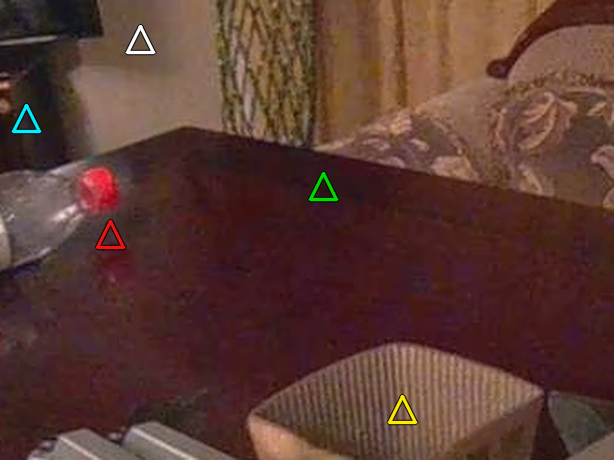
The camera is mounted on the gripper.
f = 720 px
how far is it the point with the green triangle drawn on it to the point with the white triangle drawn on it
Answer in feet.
8 ft.
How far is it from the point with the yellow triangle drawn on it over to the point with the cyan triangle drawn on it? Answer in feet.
8 ft.
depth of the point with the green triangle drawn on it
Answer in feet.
2 ft.
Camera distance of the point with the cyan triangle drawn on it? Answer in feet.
8 ft.
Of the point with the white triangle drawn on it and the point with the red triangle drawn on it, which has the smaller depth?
The point with the red triangle drawn on it.
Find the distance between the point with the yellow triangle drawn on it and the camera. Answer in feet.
1 ft.
